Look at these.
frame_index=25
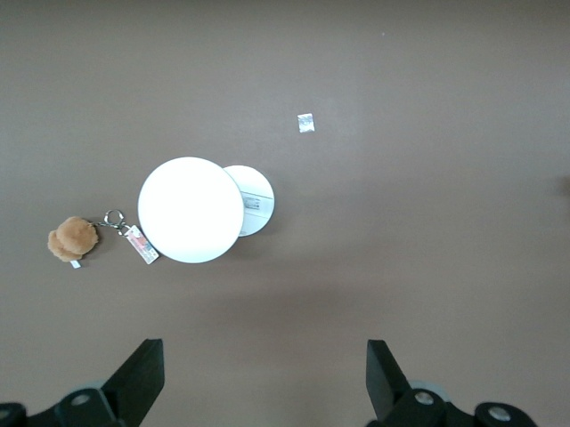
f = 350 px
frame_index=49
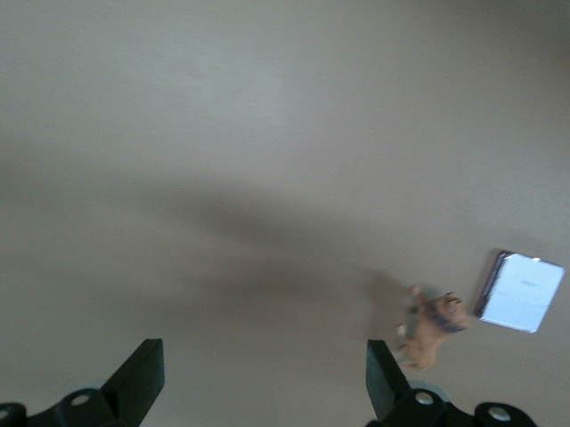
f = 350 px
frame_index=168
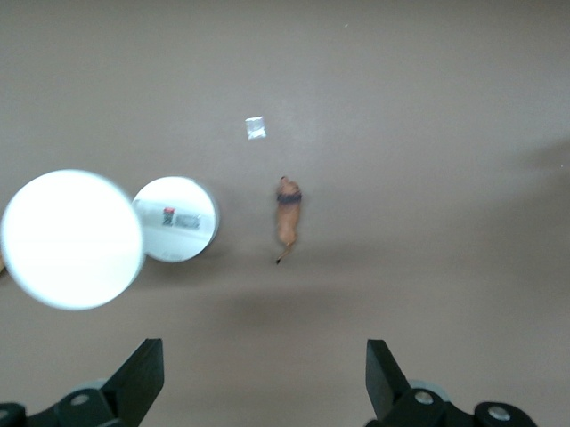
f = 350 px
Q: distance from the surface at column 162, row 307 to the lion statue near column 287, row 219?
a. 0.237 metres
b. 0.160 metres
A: a.
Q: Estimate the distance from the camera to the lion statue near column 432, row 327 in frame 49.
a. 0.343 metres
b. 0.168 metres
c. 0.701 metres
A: a.
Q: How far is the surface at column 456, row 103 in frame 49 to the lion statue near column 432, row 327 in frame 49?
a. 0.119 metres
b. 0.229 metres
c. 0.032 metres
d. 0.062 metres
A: b.
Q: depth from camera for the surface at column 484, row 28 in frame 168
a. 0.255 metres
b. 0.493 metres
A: b.
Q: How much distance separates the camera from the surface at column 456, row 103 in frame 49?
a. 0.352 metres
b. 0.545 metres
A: a.
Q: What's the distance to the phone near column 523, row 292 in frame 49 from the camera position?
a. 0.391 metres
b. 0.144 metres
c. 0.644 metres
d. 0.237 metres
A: a.
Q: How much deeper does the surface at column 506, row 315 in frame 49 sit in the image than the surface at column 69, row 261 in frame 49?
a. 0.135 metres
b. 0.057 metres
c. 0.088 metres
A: b.
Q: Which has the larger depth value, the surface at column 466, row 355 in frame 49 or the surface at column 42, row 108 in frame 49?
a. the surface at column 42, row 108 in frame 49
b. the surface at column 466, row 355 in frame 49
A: b.
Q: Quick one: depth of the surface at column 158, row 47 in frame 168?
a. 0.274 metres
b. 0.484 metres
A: b.
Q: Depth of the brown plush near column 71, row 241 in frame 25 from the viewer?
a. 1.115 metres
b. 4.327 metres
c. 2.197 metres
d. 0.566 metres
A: d.
